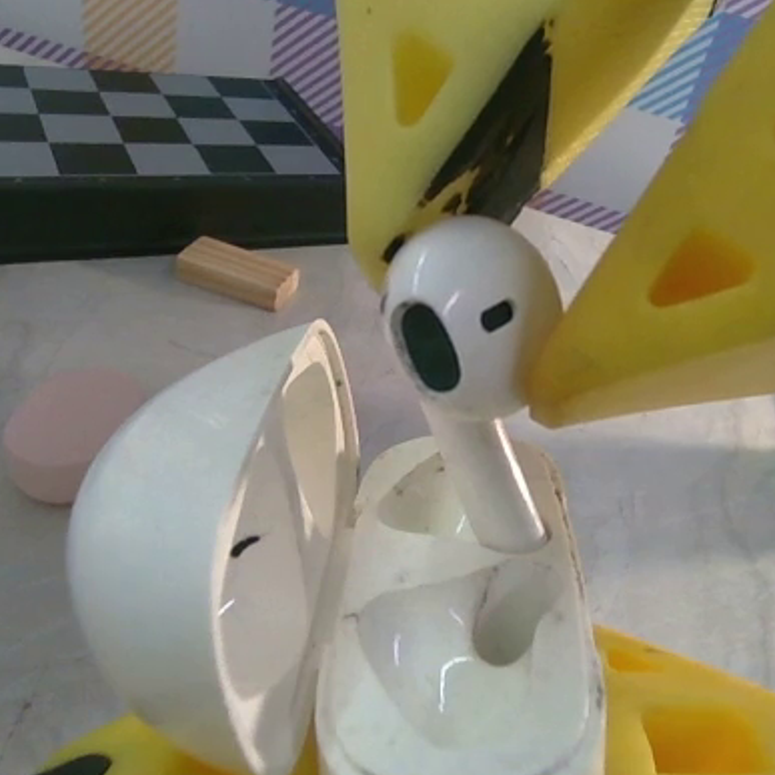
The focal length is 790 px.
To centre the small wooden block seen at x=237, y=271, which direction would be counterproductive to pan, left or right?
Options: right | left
right
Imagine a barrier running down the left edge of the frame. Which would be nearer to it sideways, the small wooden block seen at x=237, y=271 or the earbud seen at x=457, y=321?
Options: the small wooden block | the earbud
the small wooden block
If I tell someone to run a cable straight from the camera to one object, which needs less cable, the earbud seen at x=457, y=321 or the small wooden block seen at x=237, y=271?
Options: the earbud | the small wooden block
the earbud
